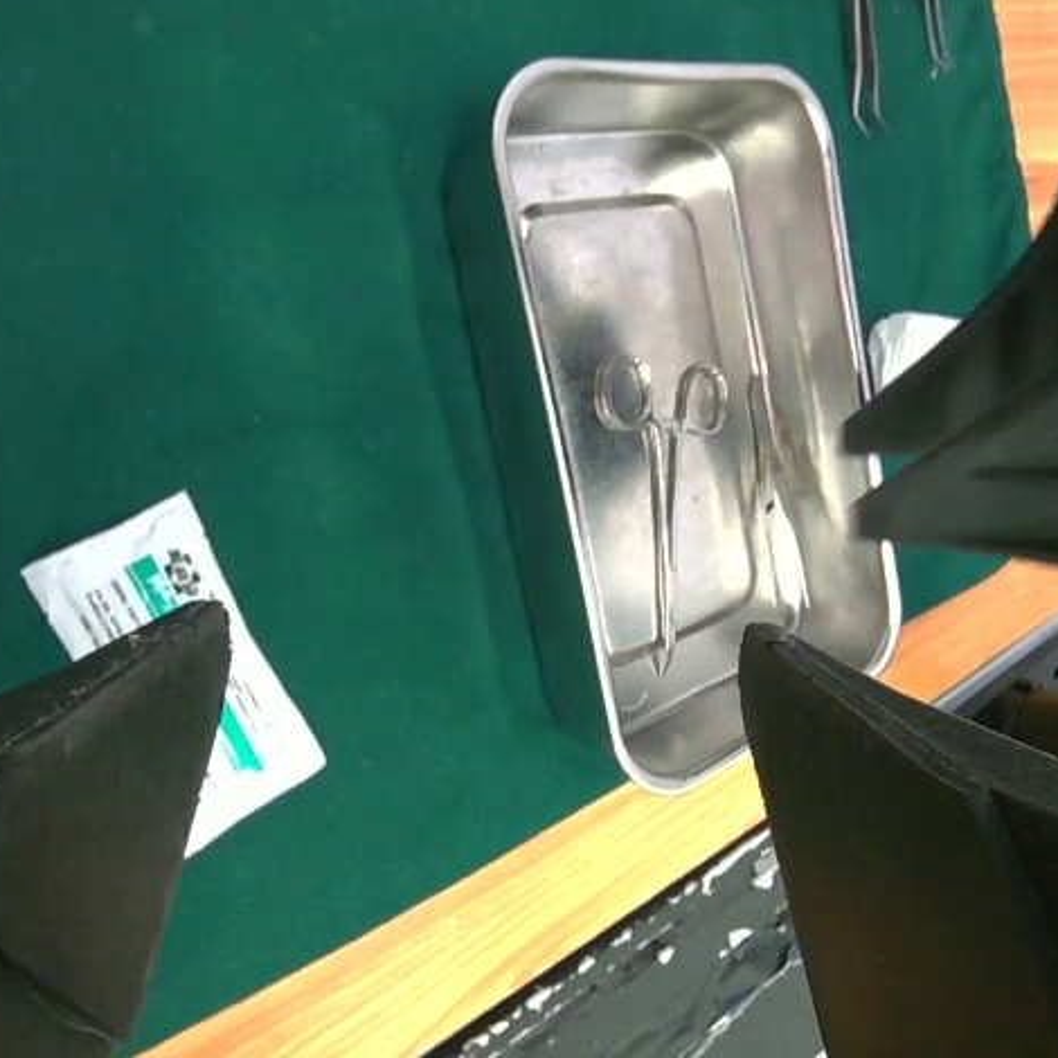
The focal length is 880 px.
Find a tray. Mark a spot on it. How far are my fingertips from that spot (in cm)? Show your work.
Where the fingertips would meet: at (479, 635), depth ≈ 14.9 cm
Tray: at (667, 282), depth ≈ 34.8 cm
Forward = object depth - fingertip depth = 34.8 - 14.9 = 19.9 cm
Right of the fingertips ≈ 7.3 cm
Down from the fingertips ≈ -11.5 cm
Total distance = sqrt(forward^2 + right^2 + down^2) = sqrt(19.9^2 + 7.3^2 + (-11.5)^2) = 24.1 cm
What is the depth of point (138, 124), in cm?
24.0
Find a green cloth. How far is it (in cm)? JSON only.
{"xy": [97, 241], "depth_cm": 23.5}
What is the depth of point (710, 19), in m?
0.359
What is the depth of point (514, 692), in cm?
30.9
